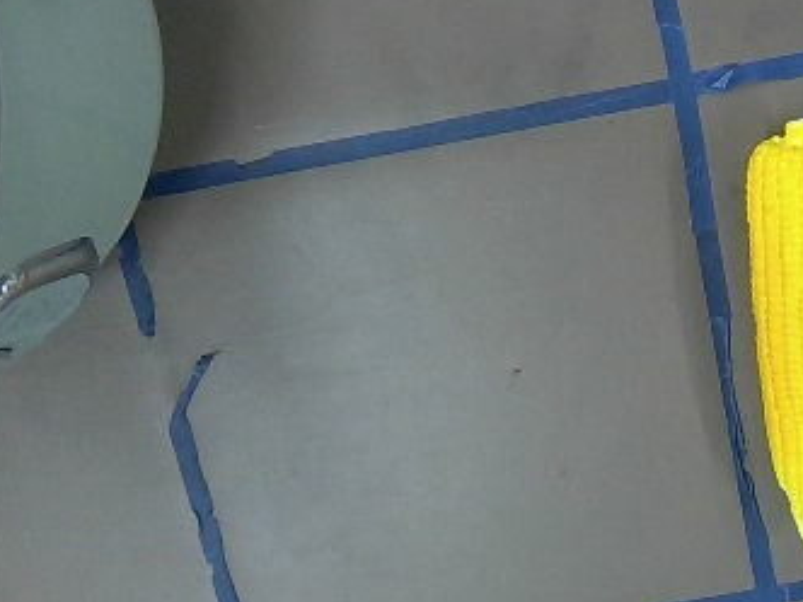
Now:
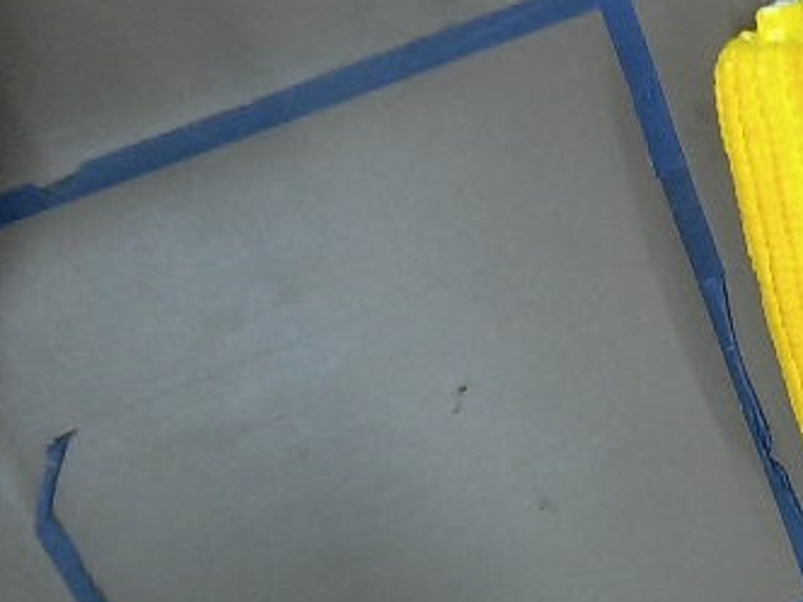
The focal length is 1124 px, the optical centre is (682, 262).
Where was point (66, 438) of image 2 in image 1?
[210, 357]
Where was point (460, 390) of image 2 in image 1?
[515, 371]
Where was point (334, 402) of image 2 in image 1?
[418, 364]
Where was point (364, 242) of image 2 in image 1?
[466, 245]
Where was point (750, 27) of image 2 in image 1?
[780, 134]
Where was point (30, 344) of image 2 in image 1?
[202, 279]
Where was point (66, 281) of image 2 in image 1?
[240, 237]
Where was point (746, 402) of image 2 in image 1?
[731, 418]
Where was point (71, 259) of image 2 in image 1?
[248, 221]
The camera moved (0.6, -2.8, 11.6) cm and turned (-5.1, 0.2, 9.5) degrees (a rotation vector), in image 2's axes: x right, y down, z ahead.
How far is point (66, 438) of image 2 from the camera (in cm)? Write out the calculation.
In image 1: (210, 357)
Lens distortion: small
Without the rotation = (210, 357) rotated by (5.1, -0.2, -9.5) degrees = (222, 334)
Disparity in x = 222 - 66 = 156 px
Pixels from centre = 222 - 682 = -460 px
Depth = (focal length * move right - pixels from centre * move ahead) / disparity = (1124 * 0.6 - (-460) * 11.6) / 156 = (674.4 - (-5336)) / 156 = 6010.4 / 156 = 38.5 cm
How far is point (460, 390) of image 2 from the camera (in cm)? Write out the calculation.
In image 1: (515, 371)
Lens distortion: small
Without the rotation = (515, 371) rotated by (5.1, -0.2, -9.5) degrees = (524, 297)
Disparity in y = 297 - 390 = -93 px
Pixels from centre = 297 - 262 = 35 px
Depth = (focal length * move down - pixels from centre * move ahead) / disparity = (1124 * (-2.8) - 35 * 11.6) / (-93) = (-3147.2 - 406) / (-93) = -3553.2 / (-93) = 38.2 cm
